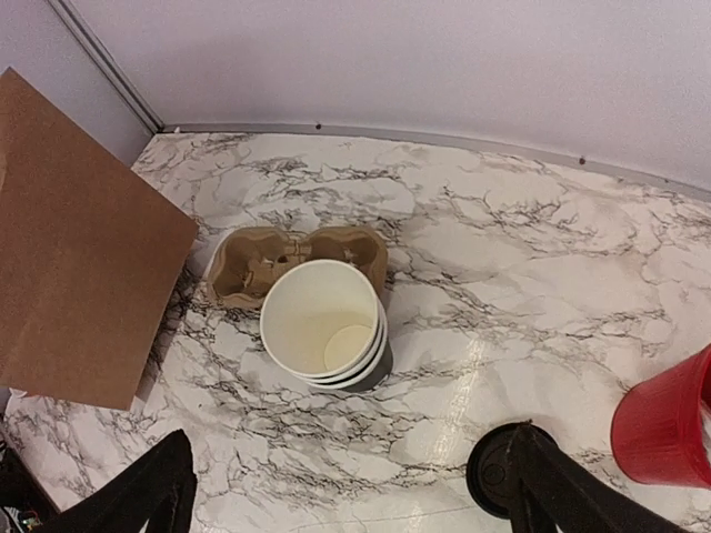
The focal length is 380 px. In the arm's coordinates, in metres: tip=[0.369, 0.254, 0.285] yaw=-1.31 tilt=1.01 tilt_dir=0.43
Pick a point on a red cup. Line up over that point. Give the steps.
Red cup: pixel (658, 446)
Going straight down, the gripper lands at: (425, 463)
Error right in the picture ~ 0.184 m
Error up in the picture ~ -0.022 m, ignoring height (the point only appears above the landing spot because of the viewpoint)
Picture right, in the arm's axes = (cos(yaw), sin(yaw)) = (cos(-1.31), sin(-1.31)) = (0.258, -0.966)
Picture up, in the arm's axes = (-sin(yaw), cos(yaw)) = (0.966, 0.258)
Move = error right * picture right + error up * picture up = 0.184 * (0.258, -0.966) + (-0.022) * (0.966, 0.258) = (0.026, -0.183) m
Goal = tip + move = (0.369, 0.254) + (0.026, -0.183) = (0.395, 0.071) m
Length of the move = sqrt(0.026**2 + (-0.183)**2) = 0.185 m
Already lined up (within 0.02 m)? 0.185 >= 0.02, so no
